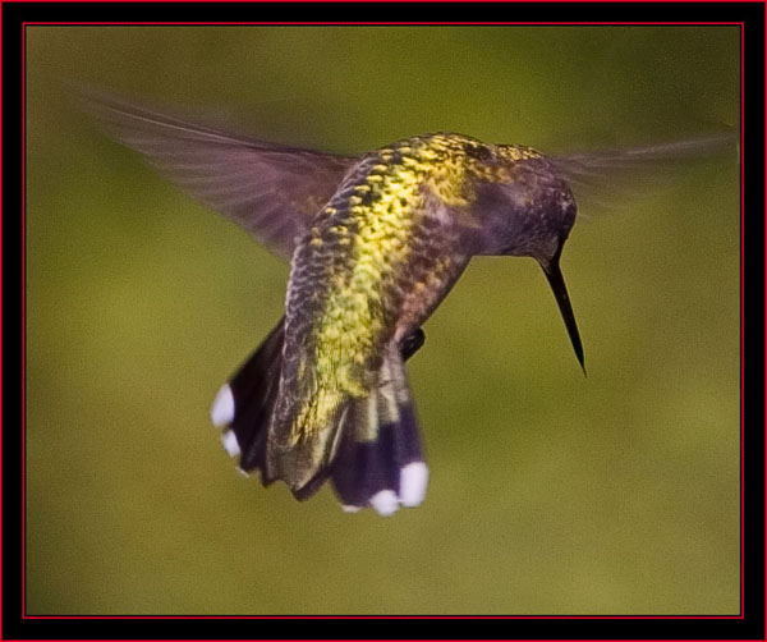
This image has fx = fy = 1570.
viewer distance to the hovering hummingbird seen at (367, 276)	20.1 centimetres
